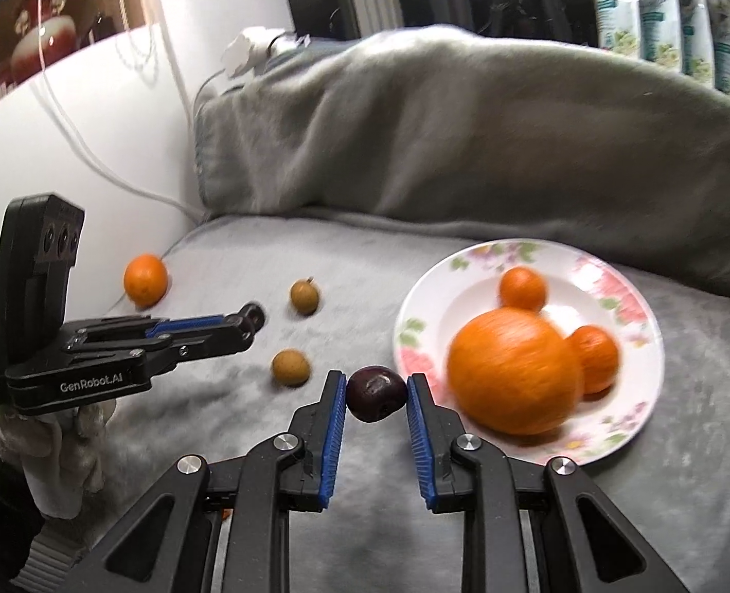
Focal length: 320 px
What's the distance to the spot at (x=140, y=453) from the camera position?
approx. 18 centimetres
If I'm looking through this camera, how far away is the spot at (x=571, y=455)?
approx. 11 centimetres
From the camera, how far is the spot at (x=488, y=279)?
approx. 23 centimetres
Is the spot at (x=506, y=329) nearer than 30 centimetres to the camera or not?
yes
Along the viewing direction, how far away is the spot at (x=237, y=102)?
approx. 34 centimetres
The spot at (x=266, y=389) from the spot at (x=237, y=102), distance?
approx. 36 centimetres
